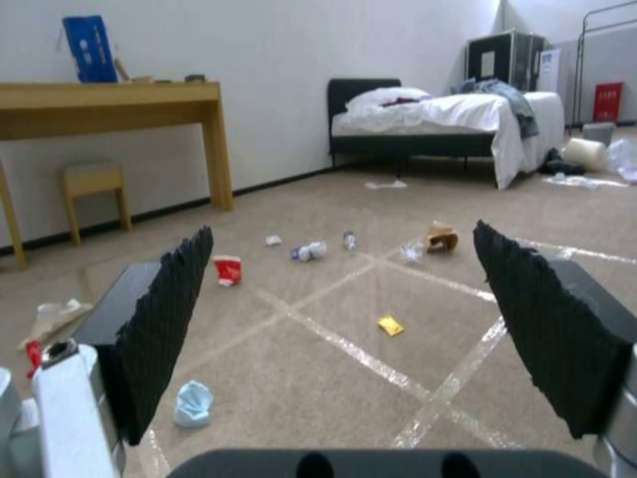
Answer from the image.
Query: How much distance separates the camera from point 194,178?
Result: 292.9 cm.
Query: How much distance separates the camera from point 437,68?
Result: 528.8 cm.
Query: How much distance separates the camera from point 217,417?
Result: 80.9 cm.
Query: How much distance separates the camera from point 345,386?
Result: 86.2 cm.
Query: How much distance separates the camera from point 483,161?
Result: 356.5 cm.
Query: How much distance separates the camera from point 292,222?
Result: 225.1 cm.
